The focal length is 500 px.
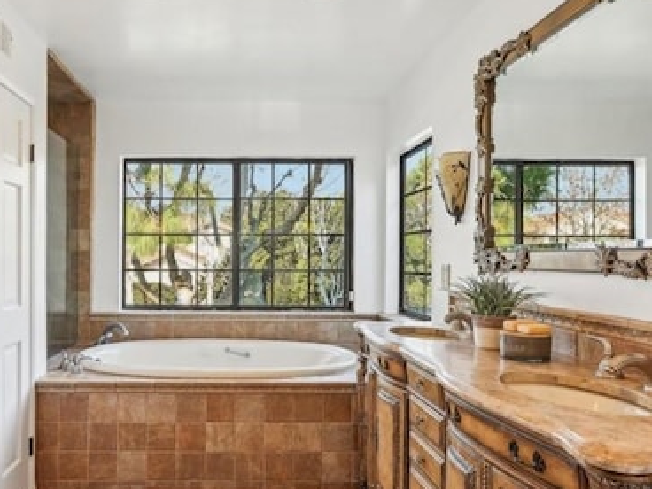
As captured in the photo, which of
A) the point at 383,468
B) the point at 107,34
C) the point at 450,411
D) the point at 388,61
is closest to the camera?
the point at 450,411

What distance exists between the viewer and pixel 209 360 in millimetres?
3499

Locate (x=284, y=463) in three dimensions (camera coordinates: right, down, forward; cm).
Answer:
(-23, 116, 262)

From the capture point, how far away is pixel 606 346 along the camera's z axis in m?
1.56

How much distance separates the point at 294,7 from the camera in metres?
2.37

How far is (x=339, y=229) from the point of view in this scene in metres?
3.98

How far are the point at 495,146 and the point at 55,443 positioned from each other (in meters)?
2.59

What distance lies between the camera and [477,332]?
1942 millimetres

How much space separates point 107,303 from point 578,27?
3.23 m

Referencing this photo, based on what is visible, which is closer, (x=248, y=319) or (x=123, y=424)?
(x=123, y=424)

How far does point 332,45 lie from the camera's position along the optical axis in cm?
284

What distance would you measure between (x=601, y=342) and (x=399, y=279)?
87.2 inches

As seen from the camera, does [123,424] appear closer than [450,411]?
No

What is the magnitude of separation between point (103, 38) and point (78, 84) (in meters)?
0.77

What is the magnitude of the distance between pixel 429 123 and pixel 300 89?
1025mm

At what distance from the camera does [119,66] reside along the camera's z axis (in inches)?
117

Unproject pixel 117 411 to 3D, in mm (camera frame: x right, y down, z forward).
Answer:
(-1101, 883, 2494)

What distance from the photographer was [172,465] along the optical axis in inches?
99.4

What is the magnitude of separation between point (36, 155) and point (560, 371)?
8.28 feet

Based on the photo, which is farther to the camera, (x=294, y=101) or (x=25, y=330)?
(x=294, y=101)

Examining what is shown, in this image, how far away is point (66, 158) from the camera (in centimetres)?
344

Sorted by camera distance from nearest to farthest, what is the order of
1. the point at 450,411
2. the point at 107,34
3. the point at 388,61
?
the point at 450,411 → the point at 107,34 → the point at 388,61

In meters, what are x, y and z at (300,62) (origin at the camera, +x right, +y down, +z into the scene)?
(-0.17, -1.10, 3.07)
